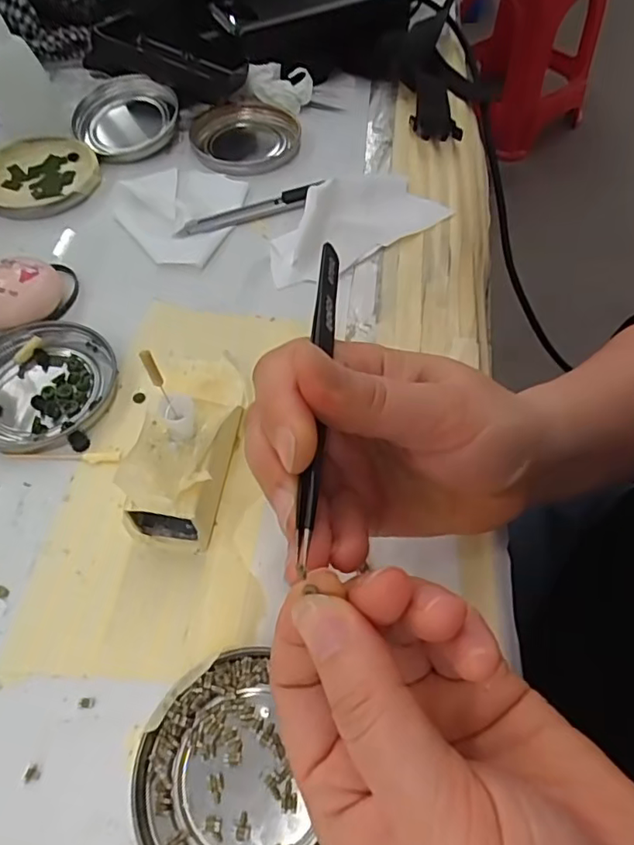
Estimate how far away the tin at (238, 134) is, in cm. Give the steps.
Edge pixels: (189, 138), (301, 138)
Real size across the view ≈ 8.2 cm
Size in the image = 301 - 189 = 112 px
Focal length ≈ 580 px
Distance from the camera = focal length × real size / size in the image = 580 × 8.2 / 112 = 42.5 cm
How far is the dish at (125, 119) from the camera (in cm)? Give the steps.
Edge pixels: (71, 118), (178, 118)
Real size across the view ≈ 7.7 cm
Size in the image = 178 - 71 = 107 px
Distance from the camera = focal length × real size / size in the image = 580 × 7.7 / 107 = 41.7 cm
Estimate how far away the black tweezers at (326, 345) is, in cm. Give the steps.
Edge pixels: (330, 243), (301, 573)
Real size across the view ≈ 10.7 cm
Size in the image = √((330 - 301)² + (573 - 243)²) = 331 px
Distance from the camera = focal length × real size / size in the image = 580 × 10.7 / 331 = 18.7 cm
